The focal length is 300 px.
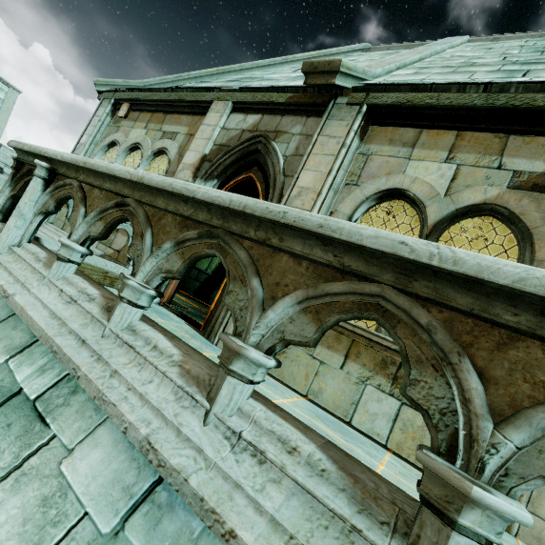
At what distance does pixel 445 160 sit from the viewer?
3.79 metres

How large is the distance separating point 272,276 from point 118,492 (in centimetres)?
113

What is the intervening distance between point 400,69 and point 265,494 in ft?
22.4

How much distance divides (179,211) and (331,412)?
2890mm

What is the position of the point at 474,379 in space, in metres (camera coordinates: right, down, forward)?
(0.70, 0.37, 1.07)

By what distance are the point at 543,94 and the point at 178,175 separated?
5245mm

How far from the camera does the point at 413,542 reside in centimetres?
102

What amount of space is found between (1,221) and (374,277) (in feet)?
14.3

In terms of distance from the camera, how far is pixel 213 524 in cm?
110

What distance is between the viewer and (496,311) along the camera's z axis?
3.62ft

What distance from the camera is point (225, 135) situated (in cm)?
559

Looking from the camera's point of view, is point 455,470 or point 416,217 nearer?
point 455,470

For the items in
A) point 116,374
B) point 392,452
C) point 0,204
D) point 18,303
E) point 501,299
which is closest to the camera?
point 501,299

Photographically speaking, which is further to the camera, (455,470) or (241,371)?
(241,371)

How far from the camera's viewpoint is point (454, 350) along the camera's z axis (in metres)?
1.12

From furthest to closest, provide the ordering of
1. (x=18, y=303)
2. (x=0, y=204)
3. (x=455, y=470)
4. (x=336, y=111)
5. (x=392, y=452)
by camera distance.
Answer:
(x=336, y=111)
(x=0, y=204)
(x=392, y=452)
(x=18, y=303)
(x=455, y=470)

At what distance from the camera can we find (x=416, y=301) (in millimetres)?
1260

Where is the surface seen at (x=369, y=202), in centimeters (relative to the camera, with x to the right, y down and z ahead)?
(127, -92, 405)

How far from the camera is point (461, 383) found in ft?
3.56

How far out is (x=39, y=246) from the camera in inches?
126

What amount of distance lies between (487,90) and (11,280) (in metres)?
5.30

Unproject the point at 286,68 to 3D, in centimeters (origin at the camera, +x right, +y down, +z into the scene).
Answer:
(40, -603, 911)

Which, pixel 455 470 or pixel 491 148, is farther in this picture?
pixel 491 148
